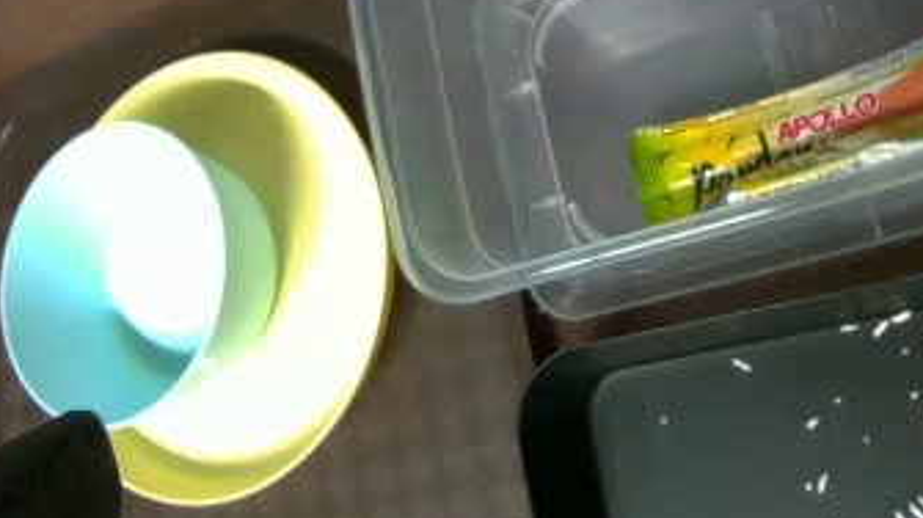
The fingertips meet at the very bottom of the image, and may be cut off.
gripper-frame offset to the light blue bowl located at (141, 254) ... left: 7.2 inches, down: 5.2 inches and forward: 10.8 inches
